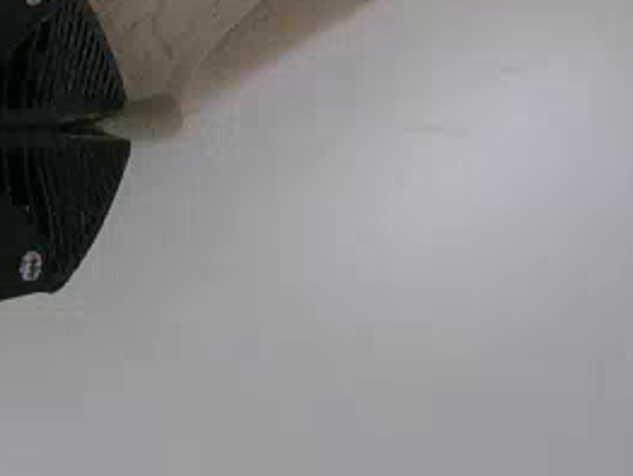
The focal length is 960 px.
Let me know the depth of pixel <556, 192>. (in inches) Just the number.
18.4

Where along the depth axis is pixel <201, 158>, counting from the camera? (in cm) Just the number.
33.8

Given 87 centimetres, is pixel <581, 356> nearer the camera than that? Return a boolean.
true

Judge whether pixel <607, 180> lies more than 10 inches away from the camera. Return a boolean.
true

